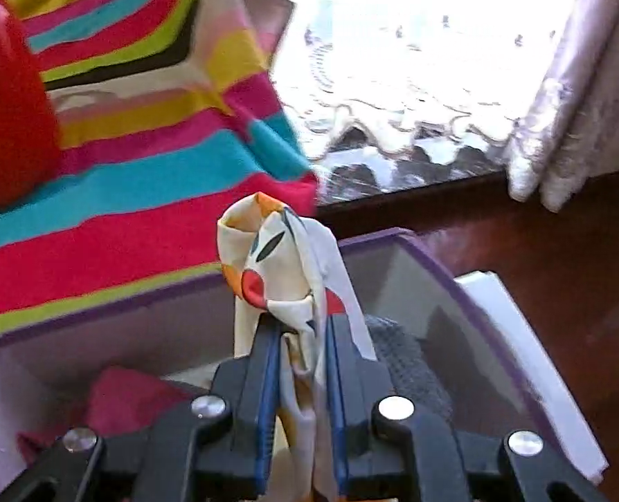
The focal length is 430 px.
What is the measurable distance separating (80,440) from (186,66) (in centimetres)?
46.7

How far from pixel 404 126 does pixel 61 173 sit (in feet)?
2.812

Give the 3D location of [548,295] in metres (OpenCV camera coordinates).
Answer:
(0.668, 0.136, 1.063)

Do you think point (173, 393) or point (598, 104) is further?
point (598, 104)

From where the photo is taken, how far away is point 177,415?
0.254 ft

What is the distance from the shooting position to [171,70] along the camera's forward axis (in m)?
0.446

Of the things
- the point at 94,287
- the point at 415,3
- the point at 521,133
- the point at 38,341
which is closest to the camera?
the point at 38,341

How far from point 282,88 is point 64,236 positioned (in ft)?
2.241

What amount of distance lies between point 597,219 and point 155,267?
149.1 cm

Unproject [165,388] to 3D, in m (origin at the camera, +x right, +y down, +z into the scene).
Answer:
(-0.099, 0.096, 0.272)

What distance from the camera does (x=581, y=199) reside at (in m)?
1.301

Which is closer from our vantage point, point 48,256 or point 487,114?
point 48,256

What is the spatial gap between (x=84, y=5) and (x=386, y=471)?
72.2 cm

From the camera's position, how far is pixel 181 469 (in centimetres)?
6.4

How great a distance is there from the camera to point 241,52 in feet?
1.170

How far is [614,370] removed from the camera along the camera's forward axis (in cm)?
92.5

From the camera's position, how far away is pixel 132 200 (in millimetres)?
313

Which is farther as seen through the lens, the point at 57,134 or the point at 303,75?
the point at 303,75

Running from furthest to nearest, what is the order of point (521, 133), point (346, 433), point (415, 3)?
point (521, 133) → point (415, 3) → point (346, 433)

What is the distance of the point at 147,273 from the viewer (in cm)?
27.3

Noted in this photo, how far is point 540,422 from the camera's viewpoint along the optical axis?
0.717 ft

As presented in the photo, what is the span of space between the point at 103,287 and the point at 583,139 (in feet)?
3.540

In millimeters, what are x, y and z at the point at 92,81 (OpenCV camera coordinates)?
(-261, -199, 435)
